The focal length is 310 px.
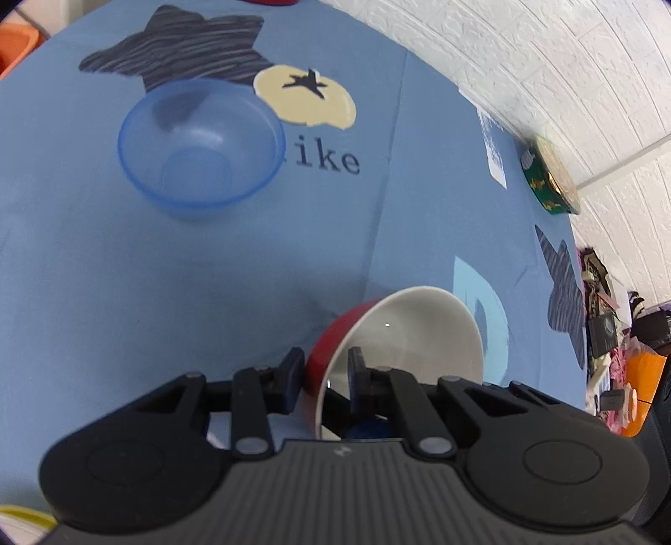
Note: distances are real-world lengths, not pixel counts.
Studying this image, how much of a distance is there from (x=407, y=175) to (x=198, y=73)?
8.63 inches

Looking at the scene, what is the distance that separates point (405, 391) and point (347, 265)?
0.467ft

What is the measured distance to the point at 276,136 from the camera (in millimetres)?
179

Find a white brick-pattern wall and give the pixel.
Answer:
(544, 62)

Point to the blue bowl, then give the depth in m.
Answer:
[198, 146], 0.191 m

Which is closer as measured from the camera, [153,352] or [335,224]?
[153,352]

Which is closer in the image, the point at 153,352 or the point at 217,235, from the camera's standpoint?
the point at 153,352

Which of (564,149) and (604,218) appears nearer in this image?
(564,149)

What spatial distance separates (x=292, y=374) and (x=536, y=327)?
332 mm

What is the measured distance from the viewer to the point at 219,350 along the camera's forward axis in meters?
0.16

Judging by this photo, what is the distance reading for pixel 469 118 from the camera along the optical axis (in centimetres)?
41.9

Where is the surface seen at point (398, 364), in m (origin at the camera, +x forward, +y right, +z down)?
(0.191, 0.033, 0.054)

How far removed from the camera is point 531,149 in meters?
0.44

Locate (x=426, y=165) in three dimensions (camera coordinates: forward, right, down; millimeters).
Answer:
(308, 84, -120)

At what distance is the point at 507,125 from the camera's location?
1.611 ft

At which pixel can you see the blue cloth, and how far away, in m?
[167, 293], 0.158 m

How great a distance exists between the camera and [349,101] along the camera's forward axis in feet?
0.93

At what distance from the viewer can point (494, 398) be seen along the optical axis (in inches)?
3.24

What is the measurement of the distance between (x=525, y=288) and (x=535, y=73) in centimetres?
38.1

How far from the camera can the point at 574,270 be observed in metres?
0.46
